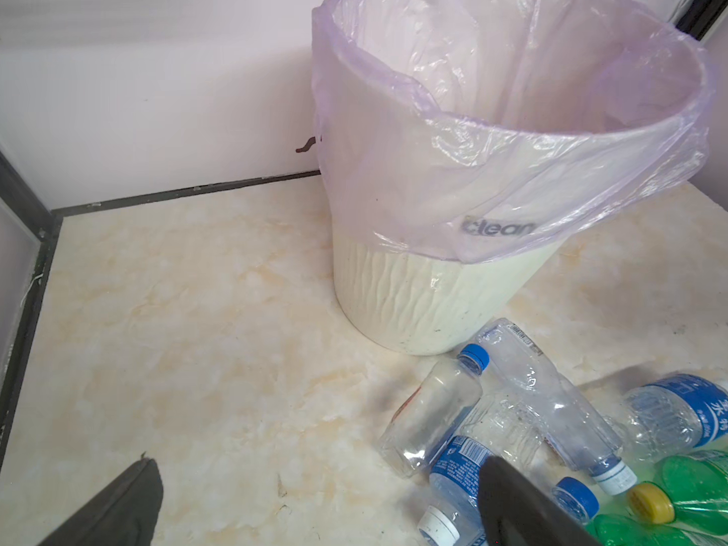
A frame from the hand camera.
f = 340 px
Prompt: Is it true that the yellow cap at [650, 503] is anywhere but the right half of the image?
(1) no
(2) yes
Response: 1

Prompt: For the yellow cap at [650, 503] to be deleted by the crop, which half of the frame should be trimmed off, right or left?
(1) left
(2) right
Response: 2

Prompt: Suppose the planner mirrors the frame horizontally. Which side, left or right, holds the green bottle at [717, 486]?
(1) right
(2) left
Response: 2

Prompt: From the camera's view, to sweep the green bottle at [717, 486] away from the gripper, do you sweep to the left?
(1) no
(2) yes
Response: 1

